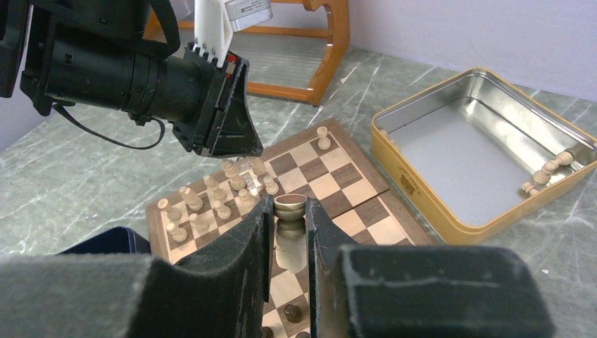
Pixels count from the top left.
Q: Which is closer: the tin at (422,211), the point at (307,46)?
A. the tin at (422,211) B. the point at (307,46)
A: A. the tin at (422,211)
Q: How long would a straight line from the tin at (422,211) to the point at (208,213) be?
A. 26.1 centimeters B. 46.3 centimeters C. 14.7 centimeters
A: A. 26.1 centimeters
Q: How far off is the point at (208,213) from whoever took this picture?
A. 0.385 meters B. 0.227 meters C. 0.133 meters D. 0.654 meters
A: A. 0.385 meters
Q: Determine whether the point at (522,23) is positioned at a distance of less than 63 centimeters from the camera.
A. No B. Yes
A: B. Yes
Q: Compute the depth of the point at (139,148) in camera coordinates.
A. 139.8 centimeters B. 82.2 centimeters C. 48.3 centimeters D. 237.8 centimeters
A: C. 48.3 centimeters
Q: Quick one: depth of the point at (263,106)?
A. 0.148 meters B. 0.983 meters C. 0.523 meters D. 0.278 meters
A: C. 0.523 meters
